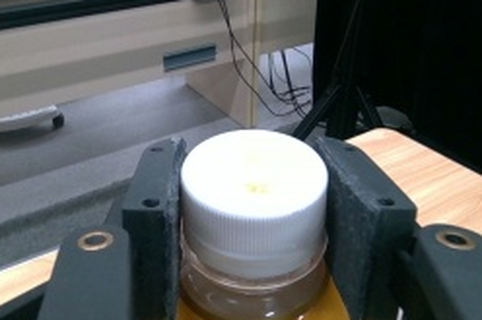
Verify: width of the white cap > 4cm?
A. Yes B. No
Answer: B
